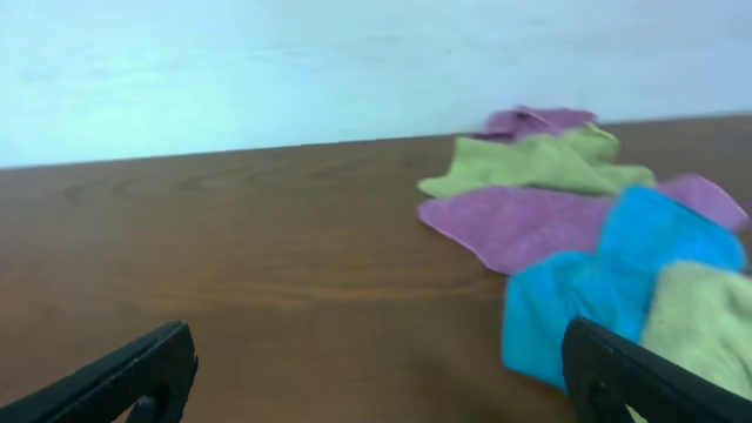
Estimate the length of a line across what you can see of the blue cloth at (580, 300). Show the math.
Real span ≈ 19.5 cm
Endpoints: (502, 355), (701, 217)
Span in pixels = √((701 - 502)² + (355 - 217)²) = 242 px
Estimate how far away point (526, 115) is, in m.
0.531
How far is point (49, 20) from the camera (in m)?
0.584
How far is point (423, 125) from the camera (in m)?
0.631
